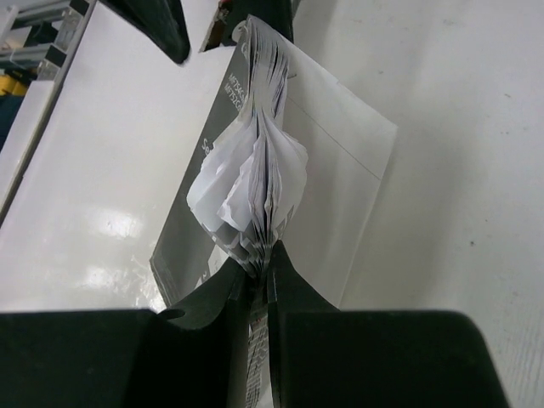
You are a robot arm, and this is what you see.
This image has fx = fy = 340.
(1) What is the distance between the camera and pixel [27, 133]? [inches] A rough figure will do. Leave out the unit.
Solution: 23
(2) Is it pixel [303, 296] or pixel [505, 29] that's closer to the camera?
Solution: pixel [303, 296]
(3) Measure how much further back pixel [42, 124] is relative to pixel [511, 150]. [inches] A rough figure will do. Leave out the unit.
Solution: 15
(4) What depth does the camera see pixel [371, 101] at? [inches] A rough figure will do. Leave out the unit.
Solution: 11
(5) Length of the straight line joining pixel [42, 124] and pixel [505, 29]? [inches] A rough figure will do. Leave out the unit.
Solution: 27
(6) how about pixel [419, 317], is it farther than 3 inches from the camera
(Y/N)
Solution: N
